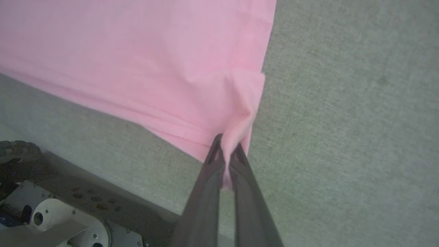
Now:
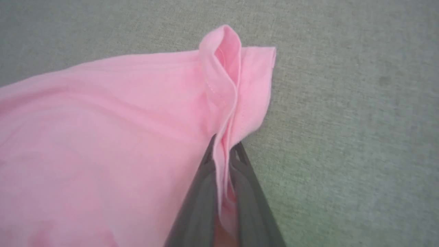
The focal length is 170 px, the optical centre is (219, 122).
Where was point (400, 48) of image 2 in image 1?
out of view
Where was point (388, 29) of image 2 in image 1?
out of view
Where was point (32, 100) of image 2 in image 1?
out of view
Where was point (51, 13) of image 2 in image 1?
out of view
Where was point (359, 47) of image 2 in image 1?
out of view
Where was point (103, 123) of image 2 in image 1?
out of view
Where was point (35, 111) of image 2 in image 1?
out of view
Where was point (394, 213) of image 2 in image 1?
out of view
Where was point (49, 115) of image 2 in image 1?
out of view
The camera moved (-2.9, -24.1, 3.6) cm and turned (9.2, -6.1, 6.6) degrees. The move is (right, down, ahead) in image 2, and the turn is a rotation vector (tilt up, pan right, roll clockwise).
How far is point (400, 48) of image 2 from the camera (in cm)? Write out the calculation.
Same point in image 1: out of view, so can't triangulate
Estimated depth ≈ 13.1 cm
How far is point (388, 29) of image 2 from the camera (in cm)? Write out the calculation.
Same point in image 1: out of view, so can't triangulate
Estimated depth ≈ 13.8 cm
